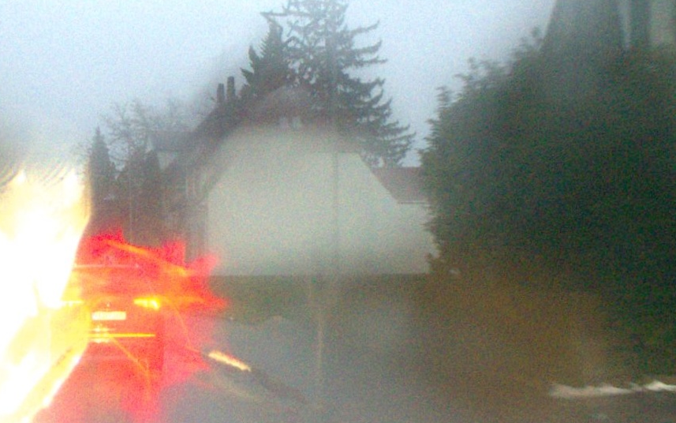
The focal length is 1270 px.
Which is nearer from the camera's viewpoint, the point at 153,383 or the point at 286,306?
the point at 153,383

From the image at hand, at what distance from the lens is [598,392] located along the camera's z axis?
14618 millimetres

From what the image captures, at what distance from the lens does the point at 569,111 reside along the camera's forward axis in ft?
50.6

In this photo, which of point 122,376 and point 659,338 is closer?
point 659,338

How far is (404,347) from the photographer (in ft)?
70.6

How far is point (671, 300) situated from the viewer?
1454 cm

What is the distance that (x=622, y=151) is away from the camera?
15.3 metres

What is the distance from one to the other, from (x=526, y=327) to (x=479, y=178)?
224 centimetres

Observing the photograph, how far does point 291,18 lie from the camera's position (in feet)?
82.8

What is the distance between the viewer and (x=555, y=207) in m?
15.5

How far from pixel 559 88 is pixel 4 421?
735cm

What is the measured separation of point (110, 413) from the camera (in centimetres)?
1874

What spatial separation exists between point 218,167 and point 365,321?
40473 millimetres

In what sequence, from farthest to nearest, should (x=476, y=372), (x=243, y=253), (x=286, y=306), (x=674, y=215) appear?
(x=243, y=253) → (x=286, y=306) → (x=476, y=372) → (x=674, y=215)

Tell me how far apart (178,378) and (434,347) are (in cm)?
406

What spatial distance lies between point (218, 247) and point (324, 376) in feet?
144

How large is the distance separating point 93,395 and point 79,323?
3.42 ft

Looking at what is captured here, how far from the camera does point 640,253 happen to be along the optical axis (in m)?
15.0

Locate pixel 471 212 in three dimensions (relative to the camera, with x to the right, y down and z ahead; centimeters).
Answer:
(196, 3, 1923)

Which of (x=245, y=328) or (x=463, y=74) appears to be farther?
(x=245, y=328)

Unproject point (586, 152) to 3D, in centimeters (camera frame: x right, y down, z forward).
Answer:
(285, -64, 1523)

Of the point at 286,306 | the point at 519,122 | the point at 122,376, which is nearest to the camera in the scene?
the point at 519,122

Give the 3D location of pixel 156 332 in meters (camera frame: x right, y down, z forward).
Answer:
(-2.73, 1.73, 18.99)
